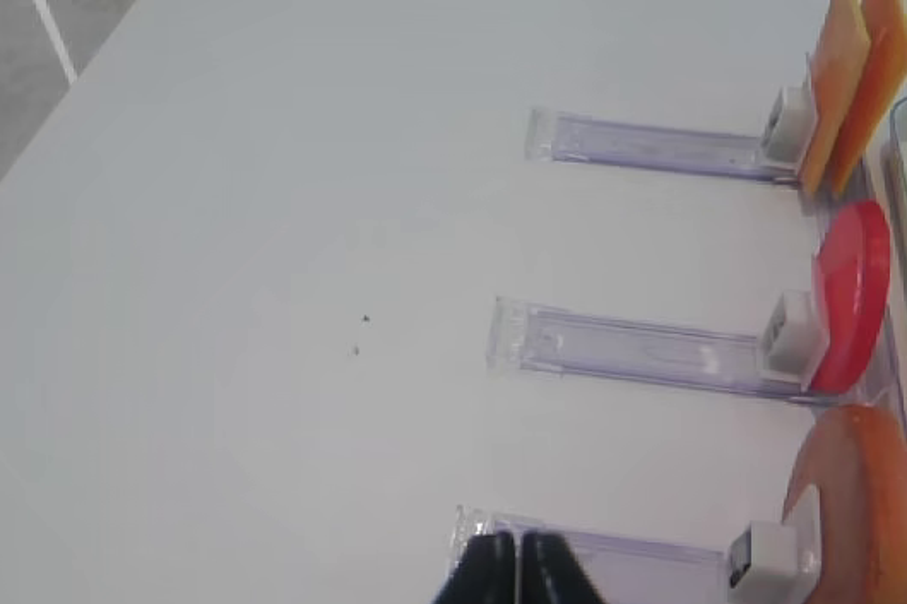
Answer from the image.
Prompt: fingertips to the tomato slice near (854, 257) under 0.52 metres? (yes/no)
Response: Yes

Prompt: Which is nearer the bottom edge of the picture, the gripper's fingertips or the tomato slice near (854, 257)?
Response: The gripper's fingertips

